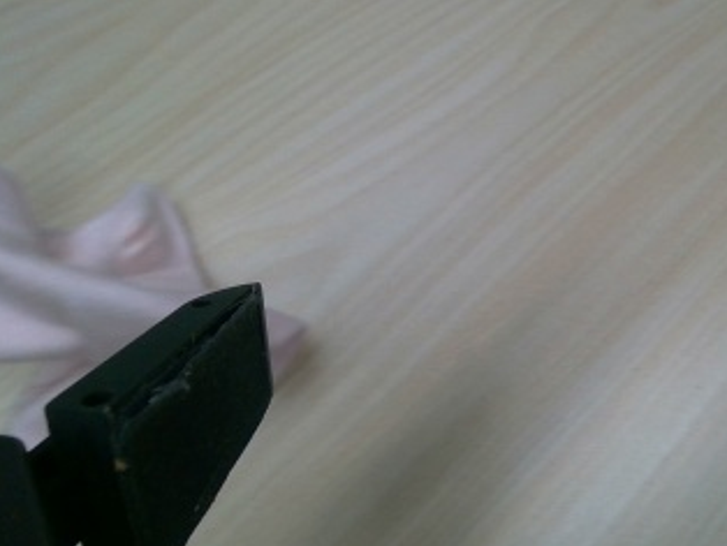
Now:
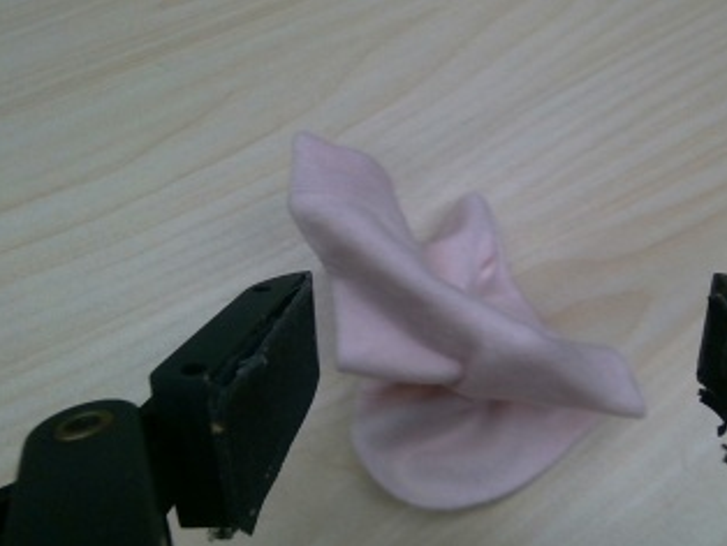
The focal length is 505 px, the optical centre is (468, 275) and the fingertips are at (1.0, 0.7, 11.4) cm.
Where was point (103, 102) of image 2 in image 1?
out of view
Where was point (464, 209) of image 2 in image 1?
[123, 196]
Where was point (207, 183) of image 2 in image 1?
out of view
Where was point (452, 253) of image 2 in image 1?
[86, 236]
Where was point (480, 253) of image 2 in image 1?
[122, 231]
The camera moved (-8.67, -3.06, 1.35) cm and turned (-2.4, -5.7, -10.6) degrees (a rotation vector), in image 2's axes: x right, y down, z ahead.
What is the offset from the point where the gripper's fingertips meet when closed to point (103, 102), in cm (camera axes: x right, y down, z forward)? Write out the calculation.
In image 1: out of view, so can't triangulate
Depth ≈ 17.4 cm
Right of the camera = (x − centre x) × depth / focal length = (103 − 468) × 17.4 / 505 = -12.6 cm
Down from the camera = (y − centre y) × depth / focal length = (102 − 275) × 17.4 / 505 = -6.0 cm
Offset = (right, down, depth) − fingertips = (-12.6, -6.0, 17.4) − (1.0, 0.7, 11.4) = (-13.6, -6.7, 6.0) cm
Between the fingers? no
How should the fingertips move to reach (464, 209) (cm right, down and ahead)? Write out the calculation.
In image 1: (123, 196)
Lens distortion: small
Without the rotation = (123, 196) rotated by (2.4, 5.7, 10.6) degrees = (210, 125)
Parallax in x = 210 − 464 = -254 px
Pixels from centre = 210 − 468 = -258 px
Depth = (focal length × move right − pixels from centre × move ahead) / parallax = (505 × (-8.67) − (-258) × 1.35) / (-254) = (-4378.35 − (-348.3)) / (-254) = -4030.05 / (-254) = 15.9 cm
Right of the camera = (x − centre x) × depth / focal length = (464 − 468) × 15.9 / 505 = -0.1 cm
Down from the camera = (y − centre y) × depth / focal length = (209 − 275) × 15.9 / 505 = -2.1 cm
Offset = (right, down, depth) − fingertips = (-0.1, -2.1, 15.9) − (1.0, 0.7, 11.4) = (-1.1, -2.8, 4.5) cm
Between the fingers? no
